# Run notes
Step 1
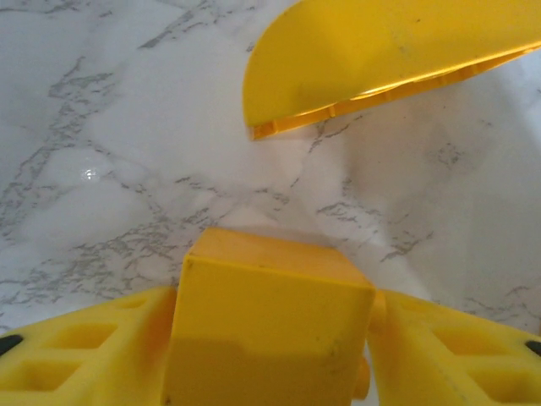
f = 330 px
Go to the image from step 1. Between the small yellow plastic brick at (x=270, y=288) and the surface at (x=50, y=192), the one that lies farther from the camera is the surface at (x=50, y=192).
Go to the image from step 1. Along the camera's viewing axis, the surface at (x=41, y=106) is 8.8 centimetres out.
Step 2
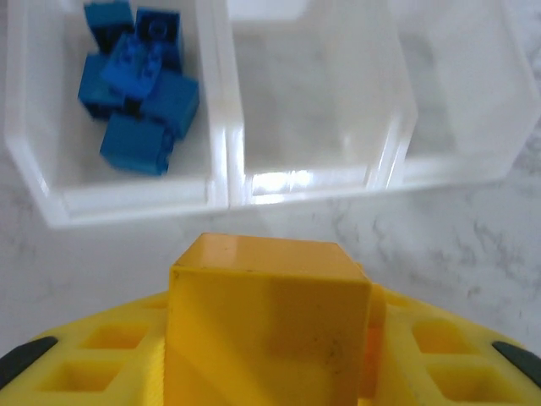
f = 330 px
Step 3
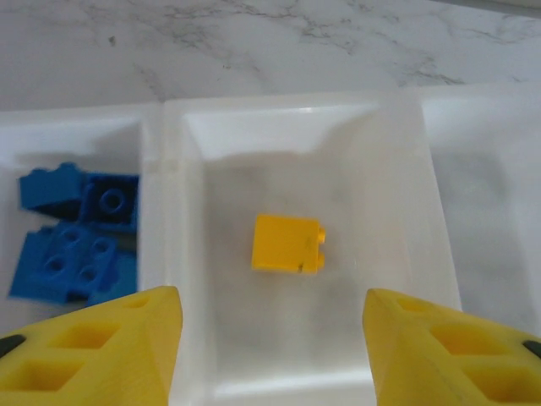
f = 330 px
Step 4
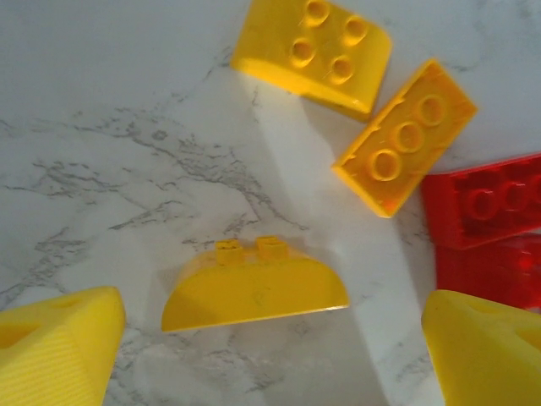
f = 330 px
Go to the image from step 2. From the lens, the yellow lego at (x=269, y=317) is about 6.6 centimetres away.
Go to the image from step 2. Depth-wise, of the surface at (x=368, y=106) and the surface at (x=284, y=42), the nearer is the surface at (x=368, y=106).
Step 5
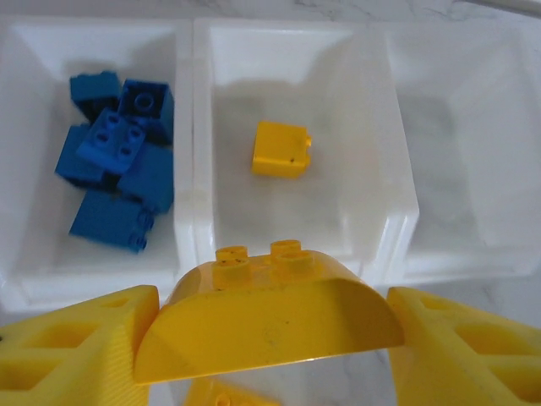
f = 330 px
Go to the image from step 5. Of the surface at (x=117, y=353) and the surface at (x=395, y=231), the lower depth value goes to the surface at (x=117, y=353).
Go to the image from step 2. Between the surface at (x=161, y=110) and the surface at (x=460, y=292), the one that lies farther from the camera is the surface at (x=460, y=292).
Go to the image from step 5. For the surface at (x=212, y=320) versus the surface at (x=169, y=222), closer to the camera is the surface at (x=212, y=320).
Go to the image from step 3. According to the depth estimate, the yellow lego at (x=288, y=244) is 19.6 centimetres from the camera.
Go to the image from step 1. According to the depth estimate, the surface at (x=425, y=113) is 9.3 centimetres from the camera.
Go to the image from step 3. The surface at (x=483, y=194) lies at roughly 24.1 centimetres from the camera.
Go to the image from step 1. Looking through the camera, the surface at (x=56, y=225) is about 9.1 centimetres away.
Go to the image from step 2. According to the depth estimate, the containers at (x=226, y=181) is 22.5 centimetres from the camera.
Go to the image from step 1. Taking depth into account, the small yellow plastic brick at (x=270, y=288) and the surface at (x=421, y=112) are 6.7 centimetres apart.
